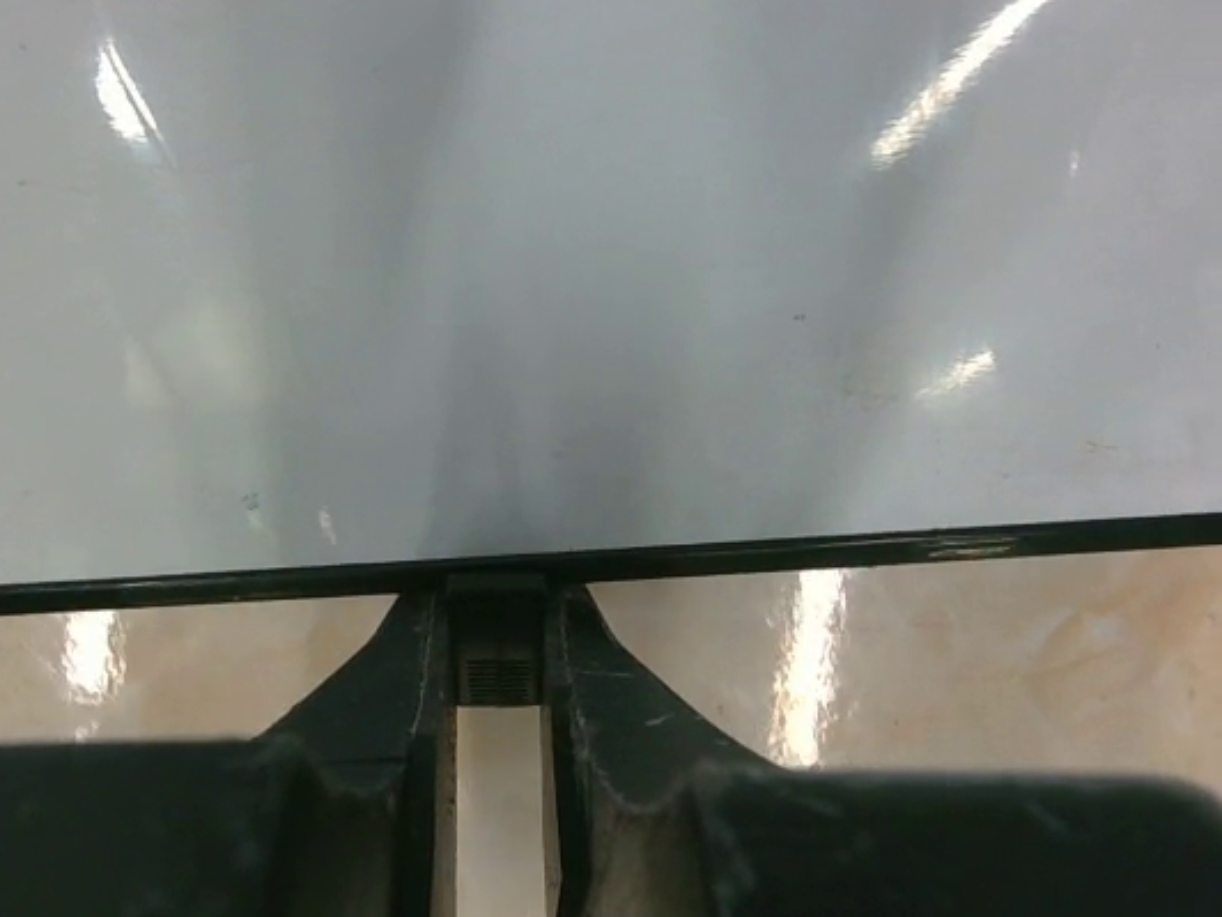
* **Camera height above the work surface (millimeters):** 146
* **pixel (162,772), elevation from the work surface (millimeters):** 113
